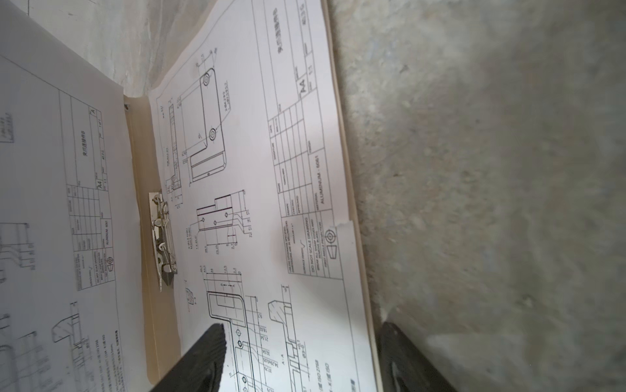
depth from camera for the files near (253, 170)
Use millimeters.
144 millimeters.

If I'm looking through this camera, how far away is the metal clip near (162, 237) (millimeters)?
234 millimeters.

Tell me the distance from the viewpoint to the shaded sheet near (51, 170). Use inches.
5.5 inches.

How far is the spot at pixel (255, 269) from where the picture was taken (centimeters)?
14.8 centimeters.

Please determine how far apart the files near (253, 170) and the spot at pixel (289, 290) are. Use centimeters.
7.4 centimeters.

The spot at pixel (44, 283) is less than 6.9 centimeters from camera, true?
No.

